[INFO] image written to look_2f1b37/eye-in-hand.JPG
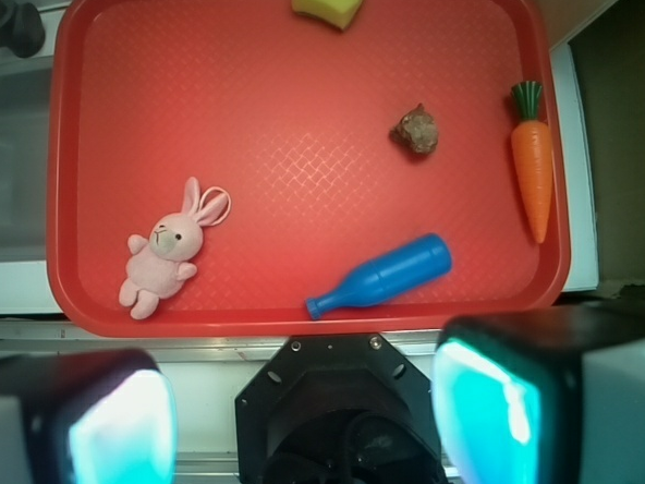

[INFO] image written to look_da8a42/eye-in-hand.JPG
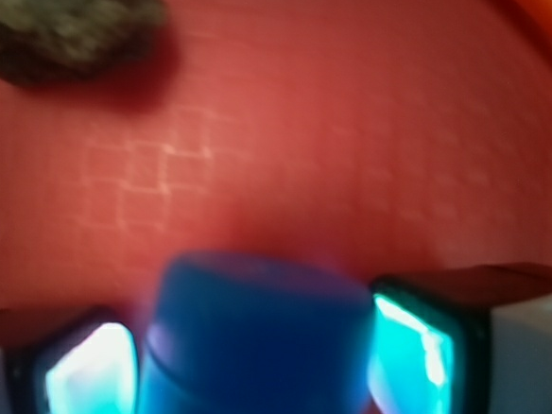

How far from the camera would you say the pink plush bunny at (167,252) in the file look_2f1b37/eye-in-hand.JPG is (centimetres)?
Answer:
~25.4 centimeters
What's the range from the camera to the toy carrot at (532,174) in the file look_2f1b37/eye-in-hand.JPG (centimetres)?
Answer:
~28.0 centimeters
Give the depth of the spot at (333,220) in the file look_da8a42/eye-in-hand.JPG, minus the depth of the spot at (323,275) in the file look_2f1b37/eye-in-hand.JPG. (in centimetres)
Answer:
-21.1 centimeters
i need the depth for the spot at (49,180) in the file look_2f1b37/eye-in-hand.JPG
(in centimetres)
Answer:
~25.8 centimeters
